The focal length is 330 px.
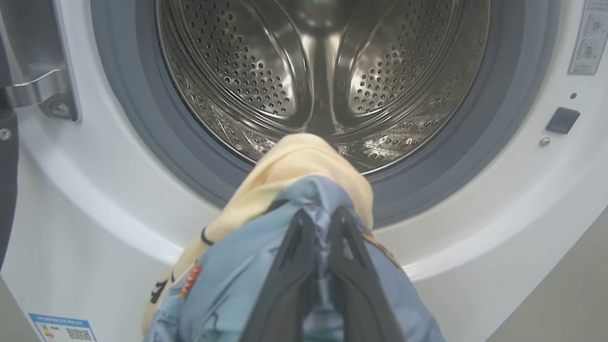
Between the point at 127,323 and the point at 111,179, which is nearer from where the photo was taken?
the point at 111,179

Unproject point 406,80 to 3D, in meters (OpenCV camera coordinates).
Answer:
(0.177, -0.156, 0.559)

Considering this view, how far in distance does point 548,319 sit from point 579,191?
0.51 metres

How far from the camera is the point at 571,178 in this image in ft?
0.91

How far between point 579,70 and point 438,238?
196 mm

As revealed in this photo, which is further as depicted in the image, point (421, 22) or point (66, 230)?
point (421, 22)

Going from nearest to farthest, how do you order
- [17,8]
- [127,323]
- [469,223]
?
[17,8] → [469,223] → [127,323]

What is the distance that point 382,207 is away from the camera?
316mm

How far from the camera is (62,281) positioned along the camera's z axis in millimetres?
343

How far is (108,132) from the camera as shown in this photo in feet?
0.85

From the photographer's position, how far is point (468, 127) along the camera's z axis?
283mm

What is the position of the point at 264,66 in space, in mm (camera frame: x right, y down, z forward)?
(-62, -165, 523)

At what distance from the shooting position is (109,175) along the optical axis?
281 mm

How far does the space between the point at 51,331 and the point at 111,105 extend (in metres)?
0.32

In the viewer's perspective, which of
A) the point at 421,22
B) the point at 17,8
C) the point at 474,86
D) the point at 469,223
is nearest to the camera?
the point at 17,8

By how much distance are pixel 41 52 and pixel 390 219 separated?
300 mm

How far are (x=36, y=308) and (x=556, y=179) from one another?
541 mm

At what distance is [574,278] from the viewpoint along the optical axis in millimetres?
740

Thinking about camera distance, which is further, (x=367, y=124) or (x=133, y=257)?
(x=367, y=124)

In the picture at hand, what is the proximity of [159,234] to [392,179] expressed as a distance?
9.05 inches

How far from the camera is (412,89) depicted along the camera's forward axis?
56.4 centimetres

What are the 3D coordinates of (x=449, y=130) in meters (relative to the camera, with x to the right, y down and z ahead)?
(0.137, -0.038, 0.302)

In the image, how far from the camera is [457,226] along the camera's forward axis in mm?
330
